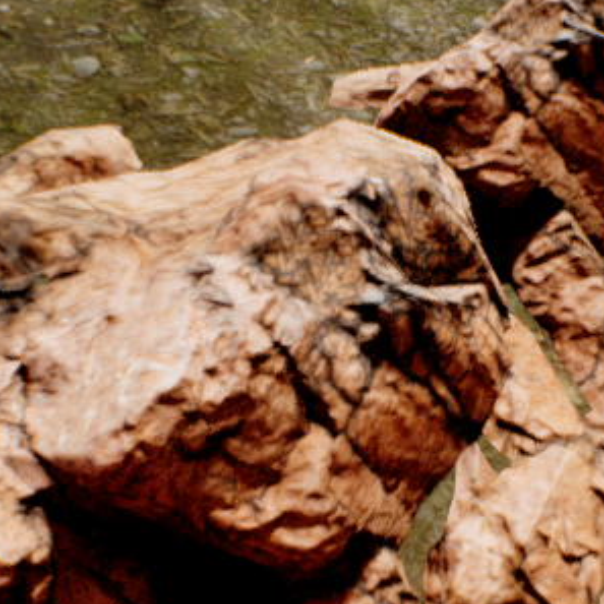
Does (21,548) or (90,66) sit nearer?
(21,548)

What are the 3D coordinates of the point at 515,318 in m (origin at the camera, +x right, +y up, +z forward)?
(8.39, -0.67, 24.40)

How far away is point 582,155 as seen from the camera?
25.9 meters

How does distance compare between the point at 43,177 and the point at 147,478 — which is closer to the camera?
the point at 147,478

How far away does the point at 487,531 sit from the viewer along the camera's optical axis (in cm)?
1828

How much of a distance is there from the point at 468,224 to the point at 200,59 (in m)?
16.9

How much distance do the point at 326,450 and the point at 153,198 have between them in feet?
41.6

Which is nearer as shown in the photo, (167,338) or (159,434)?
(159,434)

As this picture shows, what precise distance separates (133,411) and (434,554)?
32.0 feet

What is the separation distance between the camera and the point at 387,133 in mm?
26384

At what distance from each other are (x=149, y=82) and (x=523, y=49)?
55.0ft

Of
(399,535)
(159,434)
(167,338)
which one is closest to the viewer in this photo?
(159,434)

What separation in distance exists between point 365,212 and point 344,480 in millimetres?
8091

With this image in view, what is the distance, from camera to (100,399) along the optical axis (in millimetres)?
17315

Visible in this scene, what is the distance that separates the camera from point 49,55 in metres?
32.8

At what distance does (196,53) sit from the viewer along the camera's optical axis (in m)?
33.1

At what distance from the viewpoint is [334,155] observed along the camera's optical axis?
22.2m

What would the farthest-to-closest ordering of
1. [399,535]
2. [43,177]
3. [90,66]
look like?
1. [90,66]
2. [43,177]
3. [399,535]

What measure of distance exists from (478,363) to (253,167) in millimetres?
11177

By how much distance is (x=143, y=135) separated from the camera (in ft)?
99.2

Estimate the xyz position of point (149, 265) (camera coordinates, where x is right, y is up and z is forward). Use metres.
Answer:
(-4.67, 1.06, 21.94)

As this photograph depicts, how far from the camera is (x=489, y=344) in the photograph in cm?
2147

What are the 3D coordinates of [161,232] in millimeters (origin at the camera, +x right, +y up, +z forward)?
(-4492, 2201, 23069)
